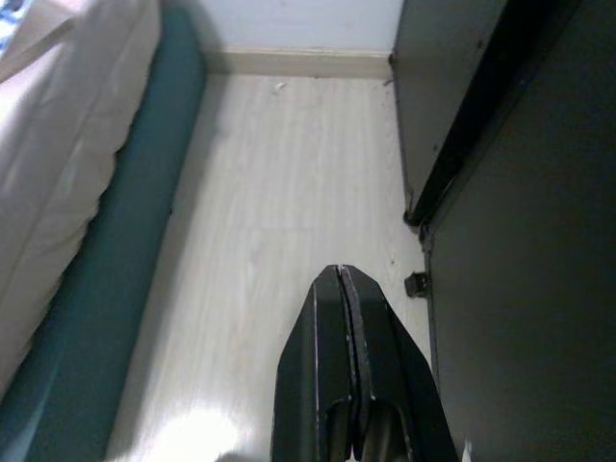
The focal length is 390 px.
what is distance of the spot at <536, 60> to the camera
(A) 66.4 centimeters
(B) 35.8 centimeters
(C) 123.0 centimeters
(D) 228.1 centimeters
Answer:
(B)
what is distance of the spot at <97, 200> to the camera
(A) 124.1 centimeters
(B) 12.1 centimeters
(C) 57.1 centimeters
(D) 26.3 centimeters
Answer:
(C)
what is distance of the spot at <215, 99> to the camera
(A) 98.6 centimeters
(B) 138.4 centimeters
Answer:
(A)
